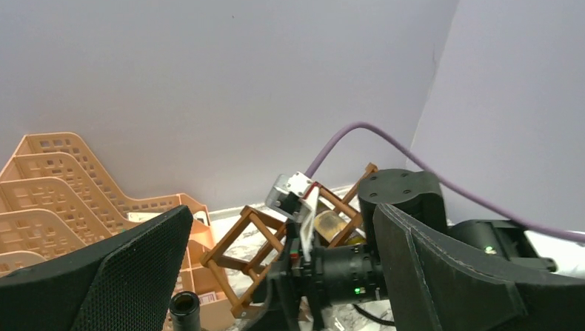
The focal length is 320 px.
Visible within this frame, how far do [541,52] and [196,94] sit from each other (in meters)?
0.770

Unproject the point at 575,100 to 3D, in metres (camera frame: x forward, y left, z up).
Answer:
(0.659, -0.596, 0.137)

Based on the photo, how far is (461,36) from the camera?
87.1 centimetres

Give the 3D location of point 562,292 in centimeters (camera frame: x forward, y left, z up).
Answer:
(4.6, -4.0, -1.9)

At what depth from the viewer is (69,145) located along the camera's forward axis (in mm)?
632

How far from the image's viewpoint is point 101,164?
686 millimetres

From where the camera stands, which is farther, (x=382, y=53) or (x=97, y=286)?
(x=382, y=53)

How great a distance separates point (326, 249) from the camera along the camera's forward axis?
0.326 metres

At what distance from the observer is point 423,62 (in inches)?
36.33

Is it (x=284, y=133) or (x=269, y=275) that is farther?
(x=284, y=133)

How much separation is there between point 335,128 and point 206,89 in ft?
1.198

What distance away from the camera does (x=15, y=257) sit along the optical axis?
37.6 centimetres

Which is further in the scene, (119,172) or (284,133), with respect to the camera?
(284,133)

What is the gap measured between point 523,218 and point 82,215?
97.3 centimetres

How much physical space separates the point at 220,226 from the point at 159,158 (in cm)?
22.8

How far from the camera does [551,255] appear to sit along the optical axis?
25.6 cm

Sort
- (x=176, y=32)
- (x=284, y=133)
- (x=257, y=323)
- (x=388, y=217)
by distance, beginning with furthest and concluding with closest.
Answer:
1. (x=284, y=133)
2. (x=176, y=32)
3. (x=257, y=323)
4. (x=388, y=217)

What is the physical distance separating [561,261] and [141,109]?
0.700 meters

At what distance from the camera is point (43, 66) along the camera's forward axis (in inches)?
22.16

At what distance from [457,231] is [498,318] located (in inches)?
10.68

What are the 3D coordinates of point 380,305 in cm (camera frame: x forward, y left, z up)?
(66.7, -18.6, -29.6)

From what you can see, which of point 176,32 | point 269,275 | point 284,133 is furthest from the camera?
point 284,133

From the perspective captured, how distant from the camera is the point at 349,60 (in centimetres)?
81.4
